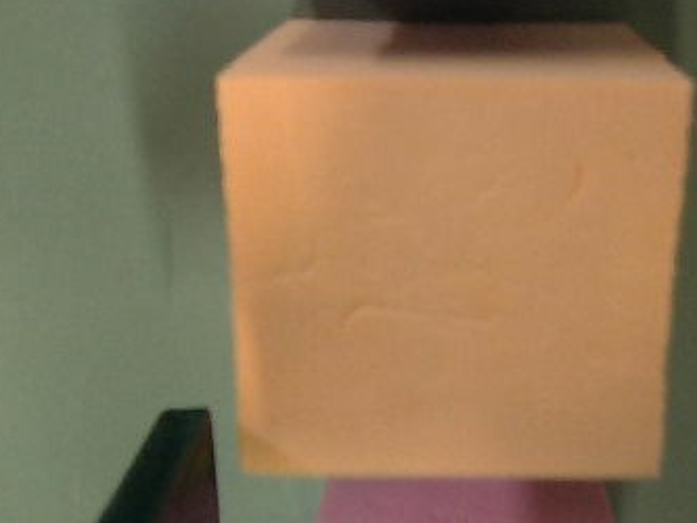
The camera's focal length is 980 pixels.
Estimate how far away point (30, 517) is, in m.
0.218
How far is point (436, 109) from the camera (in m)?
0.125
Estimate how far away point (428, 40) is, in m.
0.158
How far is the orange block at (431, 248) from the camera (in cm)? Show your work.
Actual span ≈ 5.9 cm
Opposite edges: (231, 247), (675, 251)
Span in pixels = √((675 - 231)² + (251 - 247)²) = 444 px
Distance from the camera = focal length × actual span / span in pixels = 980 × 5.9 / 444 = 13.0 cm
